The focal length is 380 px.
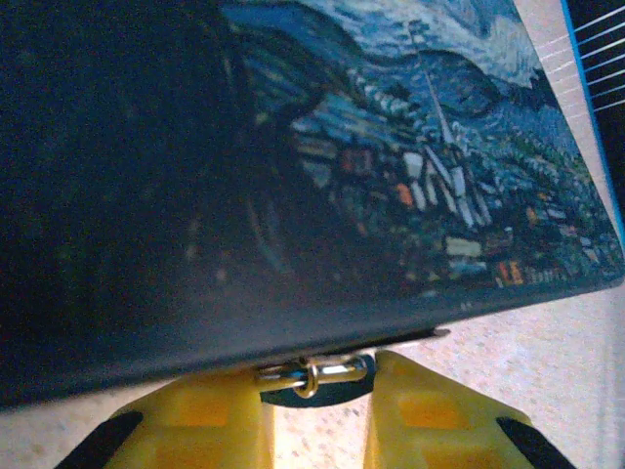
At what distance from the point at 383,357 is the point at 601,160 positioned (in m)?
0.566

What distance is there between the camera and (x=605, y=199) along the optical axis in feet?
1.564

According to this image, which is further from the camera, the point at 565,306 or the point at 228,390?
the point at 565,306

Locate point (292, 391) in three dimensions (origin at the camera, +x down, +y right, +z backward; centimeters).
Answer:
(3.0, -0.4, -7.2)

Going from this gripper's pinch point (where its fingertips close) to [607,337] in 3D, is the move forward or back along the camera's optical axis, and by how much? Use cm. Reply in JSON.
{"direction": "forward", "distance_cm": 30.4}

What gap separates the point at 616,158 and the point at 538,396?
419mm

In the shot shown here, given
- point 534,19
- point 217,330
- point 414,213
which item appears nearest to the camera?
point 217,330

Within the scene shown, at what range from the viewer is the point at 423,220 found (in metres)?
0.063

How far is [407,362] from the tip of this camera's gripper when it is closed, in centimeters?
2.4

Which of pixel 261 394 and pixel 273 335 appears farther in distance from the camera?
pixel 261 394

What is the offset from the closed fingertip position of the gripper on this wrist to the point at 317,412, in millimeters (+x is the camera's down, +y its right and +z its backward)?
(37, 1, -57)

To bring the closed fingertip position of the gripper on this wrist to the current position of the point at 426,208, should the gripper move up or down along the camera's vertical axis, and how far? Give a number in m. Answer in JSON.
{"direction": "up", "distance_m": 0.039}

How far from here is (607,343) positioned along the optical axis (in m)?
0.393

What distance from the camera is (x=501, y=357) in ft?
0.818

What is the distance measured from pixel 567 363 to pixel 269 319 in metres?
0.366

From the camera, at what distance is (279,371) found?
2.94 inches

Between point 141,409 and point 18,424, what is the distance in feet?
0.181

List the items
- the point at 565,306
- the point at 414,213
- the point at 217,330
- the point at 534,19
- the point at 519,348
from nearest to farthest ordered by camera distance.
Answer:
the point at 217,330, the point at 414,213, the point at 519,348, the point at 565,306, the point at 534,19

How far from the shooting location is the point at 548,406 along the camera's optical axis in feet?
0.928

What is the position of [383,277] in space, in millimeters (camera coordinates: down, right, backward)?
(6, 10, -55)

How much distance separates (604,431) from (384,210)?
428 millimetres

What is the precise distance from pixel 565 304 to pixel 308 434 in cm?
29.6

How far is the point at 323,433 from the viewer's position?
0.496 feet

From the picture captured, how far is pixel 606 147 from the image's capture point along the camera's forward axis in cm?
52.4

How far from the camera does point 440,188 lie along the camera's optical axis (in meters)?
0.067

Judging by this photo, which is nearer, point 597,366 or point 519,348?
point 519,348

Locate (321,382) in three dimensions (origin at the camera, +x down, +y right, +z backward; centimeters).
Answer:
(2.8, 0.2, -7.3)
